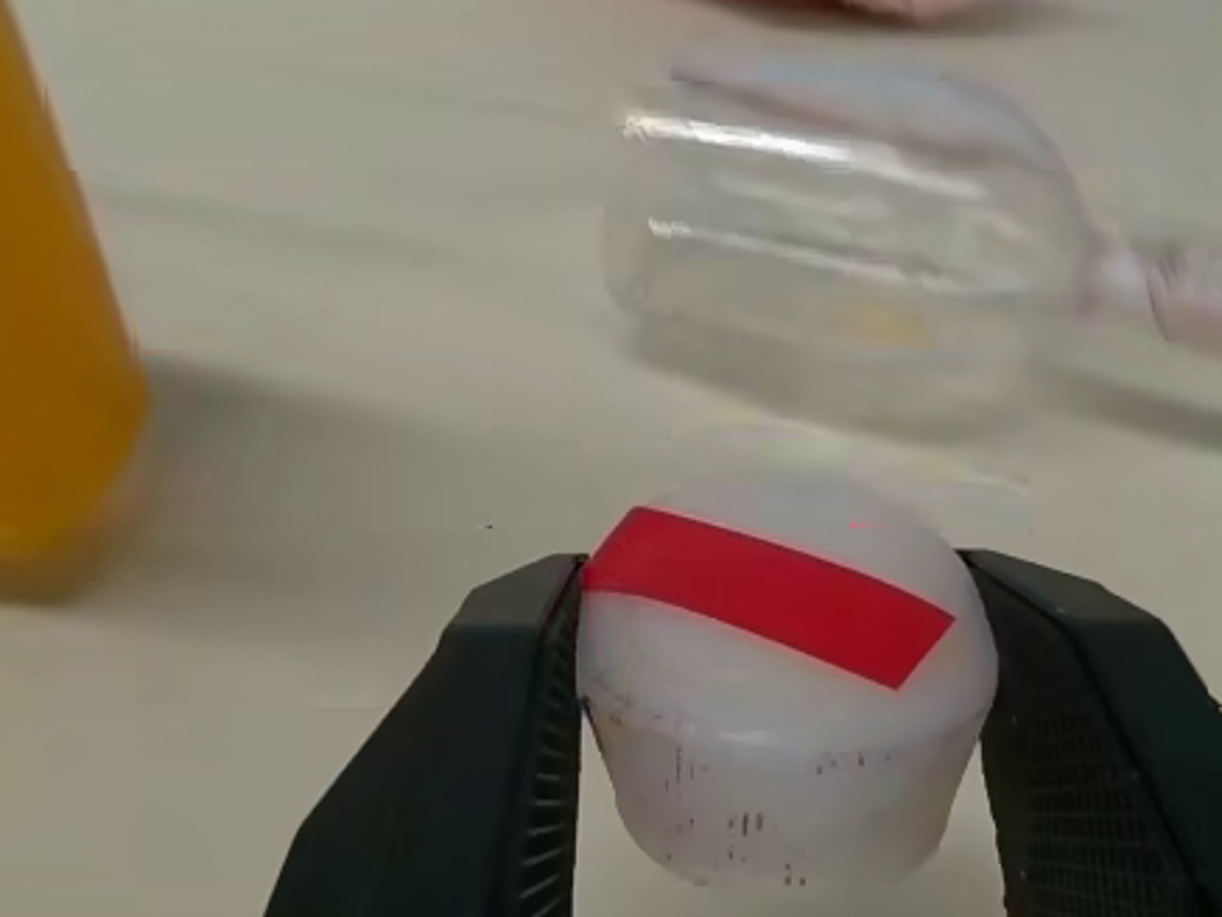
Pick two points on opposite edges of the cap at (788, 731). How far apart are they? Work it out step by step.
True span ≈ 3.4 cm
Opposite edges: (788, 476), (788, 884)
Apparent span = 884 - 476 = 408 px
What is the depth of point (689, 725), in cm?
7.8
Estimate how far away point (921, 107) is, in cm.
22.5
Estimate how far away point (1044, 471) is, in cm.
23.7
